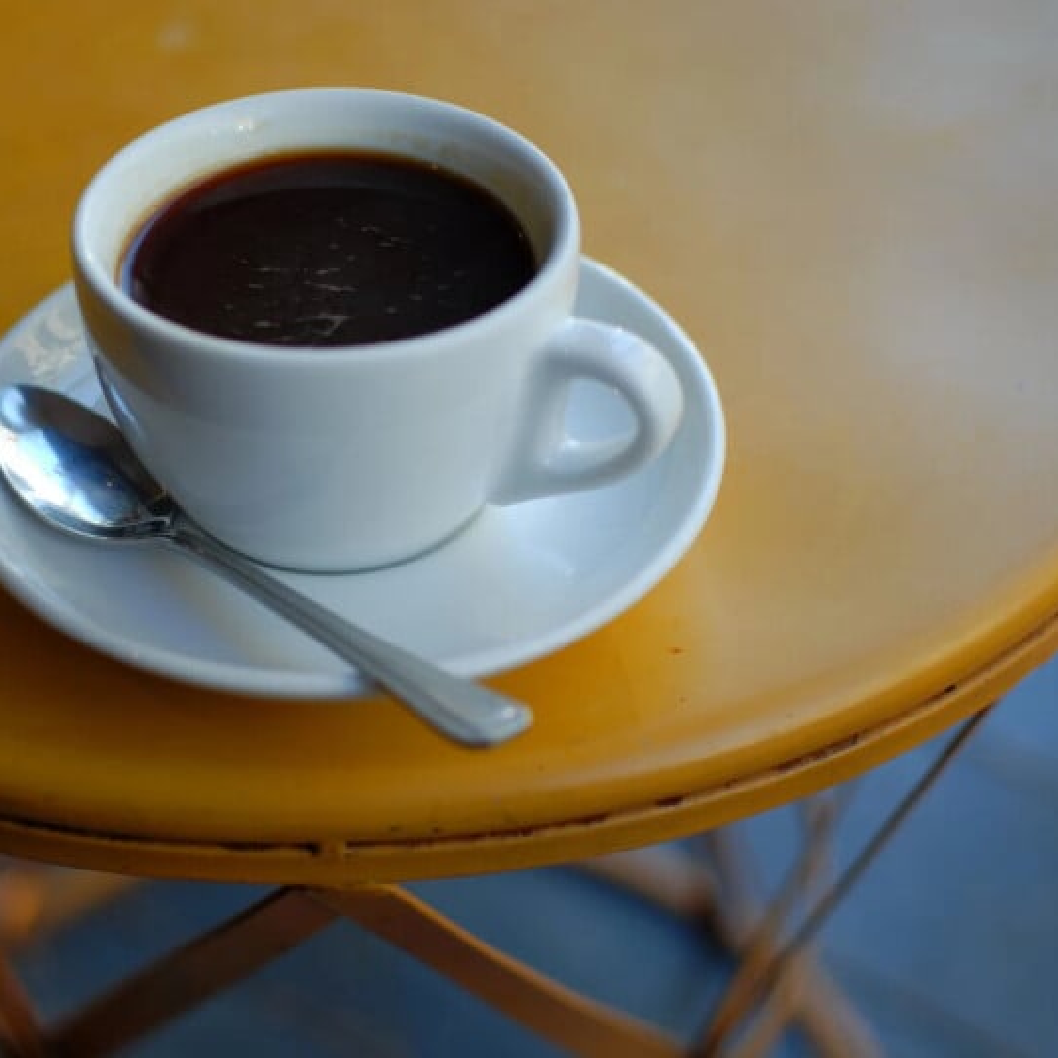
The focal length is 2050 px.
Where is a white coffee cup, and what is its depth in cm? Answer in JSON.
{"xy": [381, 397], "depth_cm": 35.7}
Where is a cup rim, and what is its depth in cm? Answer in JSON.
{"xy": [360, 352], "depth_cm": 35.2}
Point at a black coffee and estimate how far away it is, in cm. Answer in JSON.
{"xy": [330, 251], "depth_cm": 40.2}
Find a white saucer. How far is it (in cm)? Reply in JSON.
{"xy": [405, 604], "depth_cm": 38.0}
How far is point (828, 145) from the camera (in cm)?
50.8
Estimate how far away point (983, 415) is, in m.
0.425
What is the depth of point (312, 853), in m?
0.361
